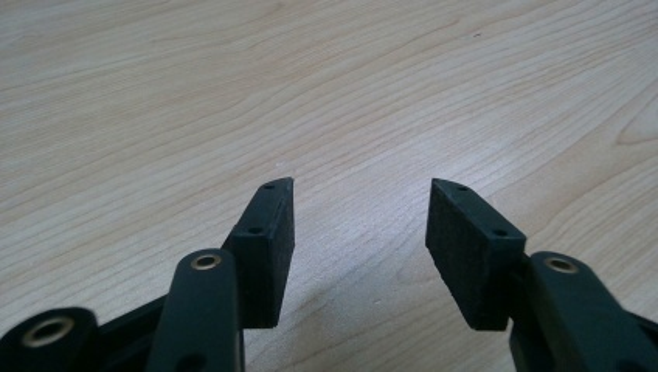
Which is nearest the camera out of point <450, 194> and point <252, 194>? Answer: Point <450, 194>
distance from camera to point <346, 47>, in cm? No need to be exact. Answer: 22 cm
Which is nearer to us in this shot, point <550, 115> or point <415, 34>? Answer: Point <550, 115>
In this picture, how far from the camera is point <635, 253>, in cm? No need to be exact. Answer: 13 cm
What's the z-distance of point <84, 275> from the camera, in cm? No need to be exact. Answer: 13 cm
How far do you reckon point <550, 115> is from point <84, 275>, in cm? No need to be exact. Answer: 23 cm
